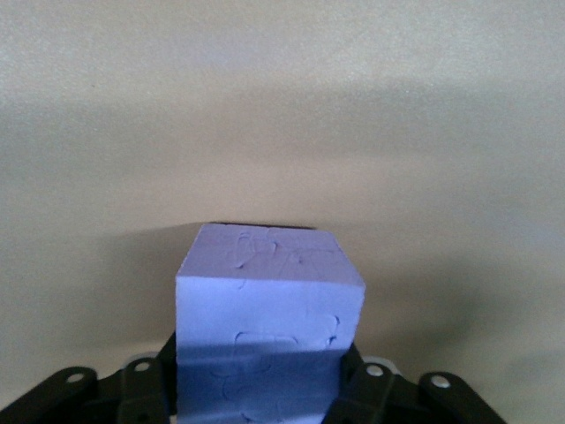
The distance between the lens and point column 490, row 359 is 9.1 inches.
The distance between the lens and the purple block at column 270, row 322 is 4.4 inches.
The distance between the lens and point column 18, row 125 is 5.5 inches.
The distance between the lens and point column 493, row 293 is 8.4 inches.
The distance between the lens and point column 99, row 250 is 6.4 inches.
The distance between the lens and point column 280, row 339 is 4.5 inches.
